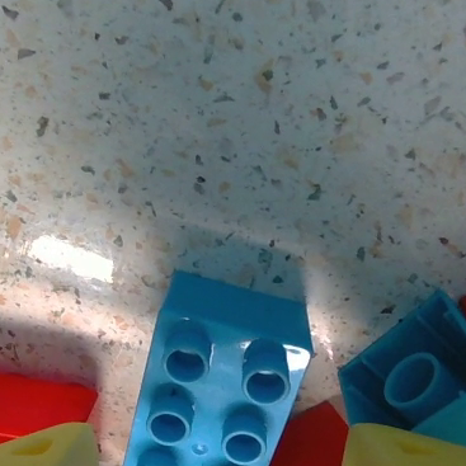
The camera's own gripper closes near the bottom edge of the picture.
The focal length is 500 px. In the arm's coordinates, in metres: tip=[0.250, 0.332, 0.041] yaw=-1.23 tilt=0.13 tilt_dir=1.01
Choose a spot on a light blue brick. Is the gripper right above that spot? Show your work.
Light blue brick: pixel (216, 436)
Going straight down, the gripper lands at: (226, 416)
Offset right in the image ≈ -0.002 m
Offset up in the image ≈ -0.007 m
Image right, in the arm's axes = (cos(yaw), sin(yaw)) = (cos(-1.23), sin(-1.23)) = (0.334, -0.942)
Image up, in the arm's axes = (-sin(yaw), cos(yaw)) = (0.942, 0.334)
Move = offset right × image right + offset up × image up = -0.002 × (0.334, -0.942) + (-0.007) × (0.942, 0.334) = (-0.007, 0.000) m
Target = tip + move = (0.250, 0.332) + (-0.007, 0.000) = (0.243, 0.332) m
Distance to move = √((-0.007)² + 0.000²) = 0.007 m
Lined up (within 0.02 m)? 0.007 < 0.02, so yes
